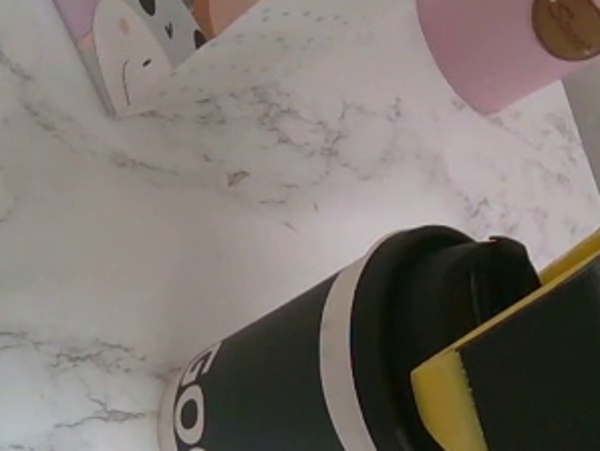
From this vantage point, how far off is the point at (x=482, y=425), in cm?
That's 15.7 cm.

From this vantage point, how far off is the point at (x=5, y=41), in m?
Somewhere near 0.294 m.

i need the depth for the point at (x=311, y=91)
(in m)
Estimated at 0.415 m.

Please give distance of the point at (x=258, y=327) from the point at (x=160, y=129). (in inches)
Roughly 4.6 in.

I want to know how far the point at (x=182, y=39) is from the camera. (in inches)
The depth is 11.2 in.

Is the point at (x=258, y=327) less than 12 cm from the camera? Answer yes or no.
No.

